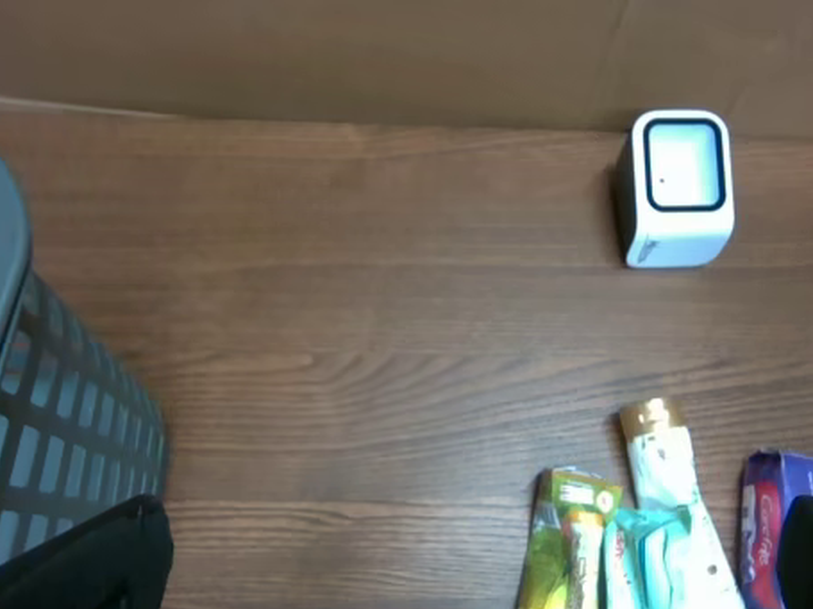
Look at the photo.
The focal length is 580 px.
jaw tips to the grey basket at (27, 429) forward along the tool axis (centimetres) = 14.2
lateral correction for the grey basket at (27, 429) = left
